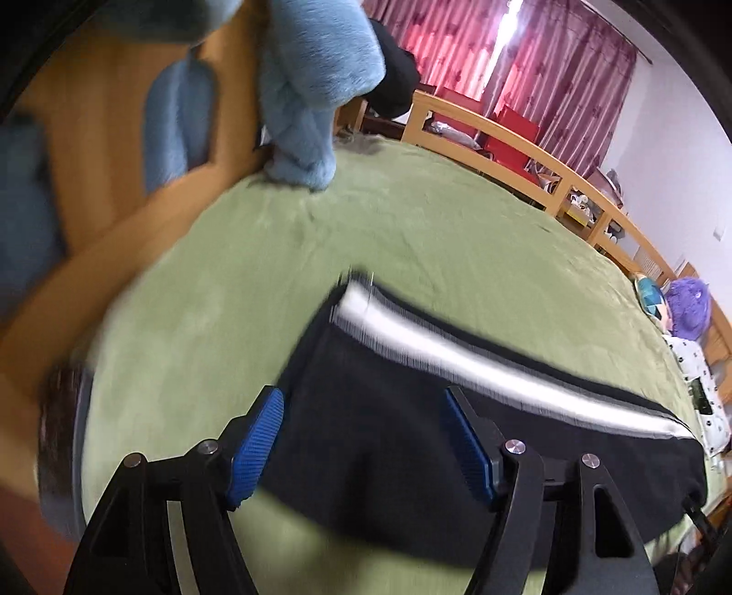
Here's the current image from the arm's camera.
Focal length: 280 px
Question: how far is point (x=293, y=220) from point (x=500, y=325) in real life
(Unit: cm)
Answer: 31.8

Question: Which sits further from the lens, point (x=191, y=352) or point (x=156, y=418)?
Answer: point (x=191, y=352)

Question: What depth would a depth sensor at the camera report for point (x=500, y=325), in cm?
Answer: 34.4

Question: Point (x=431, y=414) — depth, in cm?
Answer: 21.2

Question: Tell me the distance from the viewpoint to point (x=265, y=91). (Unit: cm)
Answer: 31.4

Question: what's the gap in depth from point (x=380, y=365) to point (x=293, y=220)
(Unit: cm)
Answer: 14.2

